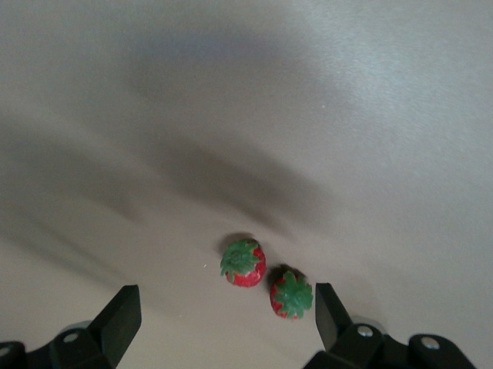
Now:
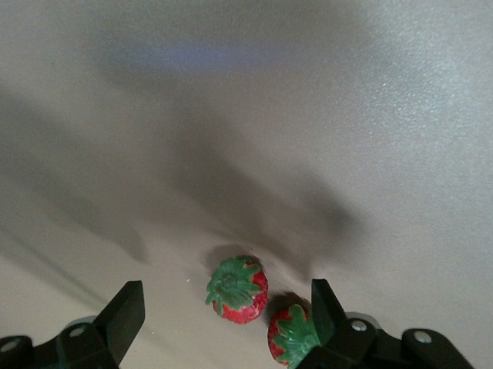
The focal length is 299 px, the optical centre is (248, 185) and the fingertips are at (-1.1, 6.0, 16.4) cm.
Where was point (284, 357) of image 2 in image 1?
[283, 309]
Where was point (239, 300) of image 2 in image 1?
[245, 268]
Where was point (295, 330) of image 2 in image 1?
[289, 288]
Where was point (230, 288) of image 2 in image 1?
[238, 260]
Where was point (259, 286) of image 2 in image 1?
[259, 257]
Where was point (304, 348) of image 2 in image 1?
[297, 301]
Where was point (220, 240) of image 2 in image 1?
[227, 228]
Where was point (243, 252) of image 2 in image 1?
[245, 236]
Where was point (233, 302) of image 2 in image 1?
[240, 270]
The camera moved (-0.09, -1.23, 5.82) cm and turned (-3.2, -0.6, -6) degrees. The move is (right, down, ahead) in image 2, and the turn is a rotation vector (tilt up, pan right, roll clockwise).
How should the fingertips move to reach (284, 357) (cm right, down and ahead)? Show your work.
Same point in image 1: (283, 309)
Lens distortion: small
With the camera's turn undone = (283, 309) rotated by (3.2, 0.6, 6) degrees = (273, 293)
Parallax in y = 293 - 357 = -64 px
Pixels from centre = 293 - 185 = 108 px
Depth = (focal length * move down - pixels from centre * move ahead) / parallax = (299 * (-1.23) - 108 * 5.82) / (-64) = (-367.77 - 628.56) / (-64) = -996.33 / (-64) = 15.6 cm
Right of the camera = (x - centre x) * depth / focal length = (284 - 248) * 15.6 / 299 = 1.9 cm
Down from the camera = (y - centre y) * depth / focal length = (357 - 185) * 15.6 / 299 = 9.0 cm
From the fingertips = (right, down, depth) - fingertips = (1.9, 9.0, 15.6) - (-1.1, 6.0, 16.4) = (3.0, 3.0, -0.8) cm
Is that point where the fingertips would close? no
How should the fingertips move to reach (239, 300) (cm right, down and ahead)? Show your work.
Same point in image 1: (245, 268)
Lens distortion: small
With the camera's turn undone = (245, 268) rotated by (3.2, 0.6, 6) degrees = (240, 250)
Parallax in y = 250 - 300 = -50 px
Pixels from centre = 250 - 185 = 65 px
Depth = (focal length * move down - pixels from centre * move ahead) / parallax = (299 * (-1.23) - 65 * 5.82) / (-50) = (-367.77 - 378.3) / (-50) = -746.07 / (-50) = 14.9 cm
Right of the camera = (x - centre x) * depth / focal length = (239 - 248) * 14.9 / 299 = -0.4 cm
Down from the camera = (y - centre y) * depth / focal length = (300 - 185) * 14.9 / 299 = 5.7 cm
From the fingertips = (right, down, depth) - fingertips = (-0.4, 5.7, 14.9) - (-1.1, 6.0, 16.4) = (0.7, -0.3, -1.5) cm
Is that point where the fingertips would close? yes
